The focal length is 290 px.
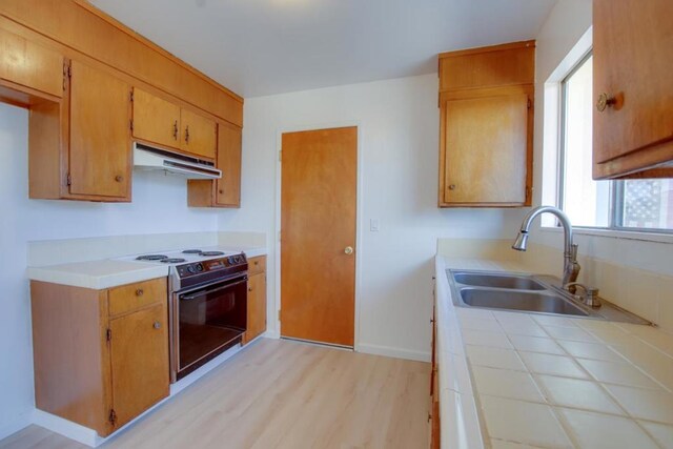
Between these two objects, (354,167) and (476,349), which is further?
(354,167)

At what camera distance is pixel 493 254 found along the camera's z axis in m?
2.26

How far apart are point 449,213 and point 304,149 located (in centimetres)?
144

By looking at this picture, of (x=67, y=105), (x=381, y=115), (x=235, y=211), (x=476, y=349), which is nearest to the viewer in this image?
(x=476, y=349)

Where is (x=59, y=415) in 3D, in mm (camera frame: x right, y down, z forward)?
(-1569, 1084, 1631)

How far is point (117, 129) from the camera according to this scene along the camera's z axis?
1.82 meters

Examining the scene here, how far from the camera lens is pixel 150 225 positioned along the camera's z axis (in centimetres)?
243

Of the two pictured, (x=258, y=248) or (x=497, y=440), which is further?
(x=258, y=248)

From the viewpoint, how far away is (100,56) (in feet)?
5.61

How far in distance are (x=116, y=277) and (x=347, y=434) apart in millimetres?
1554

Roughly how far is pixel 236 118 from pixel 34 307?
2103mm

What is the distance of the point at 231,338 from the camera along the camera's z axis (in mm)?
2432

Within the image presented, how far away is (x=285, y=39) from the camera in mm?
1969

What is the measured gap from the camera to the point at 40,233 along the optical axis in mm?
1733

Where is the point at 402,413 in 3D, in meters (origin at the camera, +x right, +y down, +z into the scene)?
(0.41, 1.19, 1.81)

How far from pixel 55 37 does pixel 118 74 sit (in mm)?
336

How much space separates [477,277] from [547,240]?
0.47 metres

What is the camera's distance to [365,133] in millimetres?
2582

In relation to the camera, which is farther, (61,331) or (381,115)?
(381,115)

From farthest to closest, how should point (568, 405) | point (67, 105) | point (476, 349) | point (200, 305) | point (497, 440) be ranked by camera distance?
point (200, 305), point (67, 105), point (476, 349), point (568, 405), point (497, 440)

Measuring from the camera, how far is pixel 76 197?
5.30 feet

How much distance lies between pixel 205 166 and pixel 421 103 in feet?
6.15

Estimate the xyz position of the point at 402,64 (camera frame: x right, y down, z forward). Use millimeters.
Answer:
(515, -1253, 2258)
